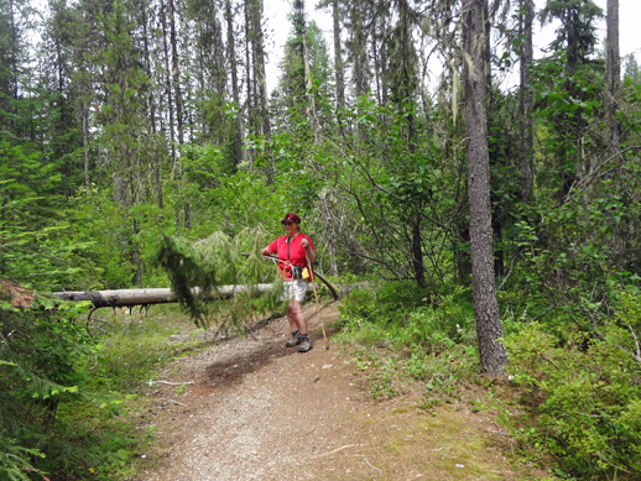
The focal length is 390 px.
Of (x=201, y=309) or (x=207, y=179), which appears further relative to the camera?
(x=207, y=179)

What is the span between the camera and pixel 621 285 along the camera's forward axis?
5979 millimetres

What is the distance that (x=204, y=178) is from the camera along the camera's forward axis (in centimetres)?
1627

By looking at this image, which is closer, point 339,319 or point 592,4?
point 339,319

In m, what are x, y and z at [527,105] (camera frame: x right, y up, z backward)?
(3.62, 2.36, -7.08)

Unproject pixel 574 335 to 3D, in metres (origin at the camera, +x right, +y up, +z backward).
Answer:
(3.14, -1.18, -4.97)

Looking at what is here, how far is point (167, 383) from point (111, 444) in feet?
6.98

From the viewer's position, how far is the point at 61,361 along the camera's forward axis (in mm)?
3837

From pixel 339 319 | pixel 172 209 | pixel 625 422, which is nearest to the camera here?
pixel 625 422

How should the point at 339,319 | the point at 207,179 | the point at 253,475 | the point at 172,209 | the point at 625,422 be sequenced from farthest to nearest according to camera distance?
the point at 207,179, the point at 172,209, the point at 339,319, the point at 253,475, the point at 625,422

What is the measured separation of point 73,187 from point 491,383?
67.2ft

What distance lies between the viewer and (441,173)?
7.75 metres

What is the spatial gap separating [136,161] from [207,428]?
391 inches

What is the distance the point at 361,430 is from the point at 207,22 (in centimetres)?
2112

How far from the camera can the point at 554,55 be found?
22.3 feet

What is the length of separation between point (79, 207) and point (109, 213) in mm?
1570

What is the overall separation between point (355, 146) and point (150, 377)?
19.6ft

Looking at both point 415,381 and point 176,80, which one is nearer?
point 415,381

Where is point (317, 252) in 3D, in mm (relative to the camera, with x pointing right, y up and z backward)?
(-83, -284, -8817)

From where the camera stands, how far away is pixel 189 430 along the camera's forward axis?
16.2 feet

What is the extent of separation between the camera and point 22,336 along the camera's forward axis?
11.2 feet

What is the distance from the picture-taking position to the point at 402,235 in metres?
8.60

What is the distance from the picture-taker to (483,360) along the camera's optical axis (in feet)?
16.8
